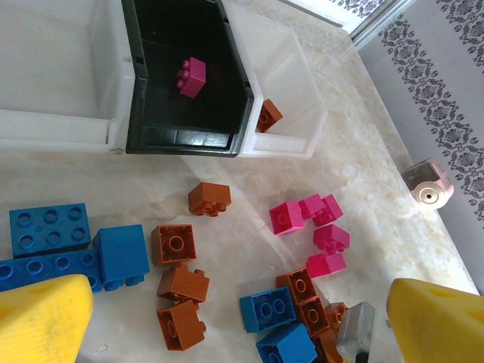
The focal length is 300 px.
1. To open up the sideways distance to the pink brick at x=286, y=217, should the arm shift right or left as seen by the wrist camera?
Left
2. After mirroring the image horizontally, which of the two has the larger x coordinate, the orange lego at x=209, y=198 or the pink brick at x=286, y=217?
The orange lego
